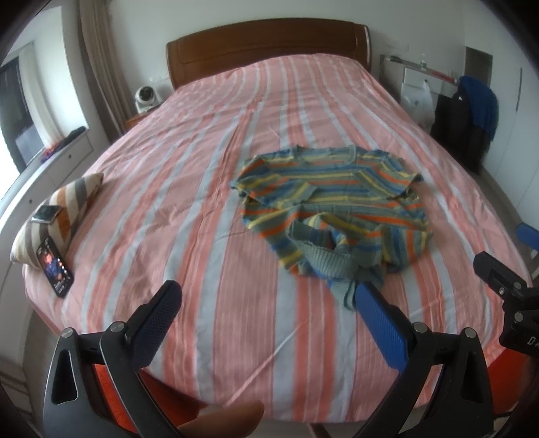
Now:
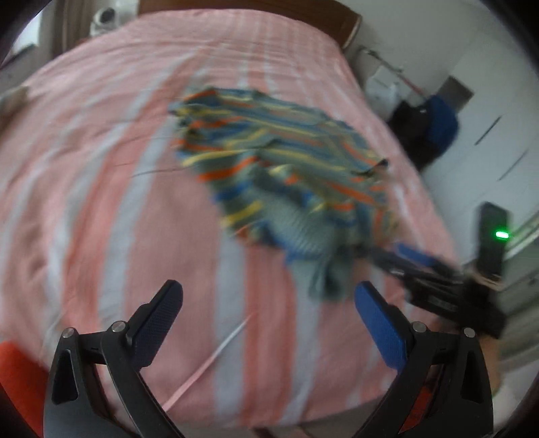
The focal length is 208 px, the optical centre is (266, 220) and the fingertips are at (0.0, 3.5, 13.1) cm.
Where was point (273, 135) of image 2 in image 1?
[314, 186]
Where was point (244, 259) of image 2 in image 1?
[296, 287]
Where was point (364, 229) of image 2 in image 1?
[397, 248]
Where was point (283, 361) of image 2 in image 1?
[326, 359]
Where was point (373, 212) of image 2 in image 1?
[404, 231]
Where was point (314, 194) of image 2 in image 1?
[339, 233]
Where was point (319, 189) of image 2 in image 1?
[351, 224]
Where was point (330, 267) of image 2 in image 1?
[357, 285]
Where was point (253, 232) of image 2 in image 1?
[301, 268]
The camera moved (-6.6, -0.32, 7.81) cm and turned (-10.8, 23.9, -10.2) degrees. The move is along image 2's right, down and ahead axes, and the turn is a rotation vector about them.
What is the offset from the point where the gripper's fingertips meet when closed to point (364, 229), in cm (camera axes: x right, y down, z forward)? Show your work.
Match in image 1: (397, 248)
Lens distortion: too large to triangulate
Depth by eye ≈ 26.5 cm
Right of the camera ≈ 13.6 cm
Down from the camera ≈ 1.2 cm
Offset = (right, down, depth) - fingertips = (13.6, 1.2, 26.5) - (0.0, 3.5, 13.1) = (13.6, -2.3, 13.4) cm
Would the fingertips close on that exact spot? no
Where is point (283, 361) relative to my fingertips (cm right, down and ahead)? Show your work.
Match in image 1: (326, 359)
Lens distortion: too large to triangulate
Depth by eye ≈ 16.5 cm
Right of the camera ≈ 1.6 cm
Down from the camera ≈ 13.4 cm
Offset = (right, down, depth) - fingertips = (1.6, 13.4, 16.5) - (0.0, 3.5, 13.1) = (1.6, 9.9, 3.4) cm
Would the fingertips close on that exact spot? no
